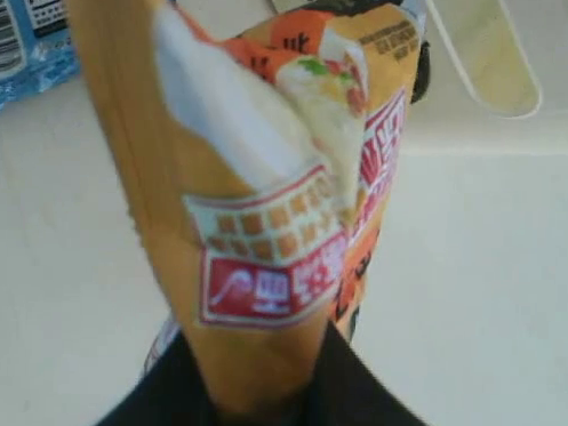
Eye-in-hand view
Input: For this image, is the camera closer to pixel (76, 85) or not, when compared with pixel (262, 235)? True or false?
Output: False
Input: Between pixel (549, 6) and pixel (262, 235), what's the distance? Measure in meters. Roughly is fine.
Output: Approx. 0.16 m
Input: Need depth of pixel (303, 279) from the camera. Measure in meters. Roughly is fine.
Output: Approx. 0.08 m
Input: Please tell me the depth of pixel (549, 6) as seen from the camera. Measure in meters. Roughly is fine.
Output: Approx. 0.18 m
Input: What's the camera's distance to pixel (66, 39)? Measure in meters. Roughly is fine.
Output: Approx. 0.19 m
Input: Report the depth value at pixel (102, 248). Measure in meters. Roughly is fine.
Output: Approx. 0.23 m
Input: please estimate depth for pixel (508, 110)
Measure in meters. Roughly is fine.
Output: Approx. 0.23 m
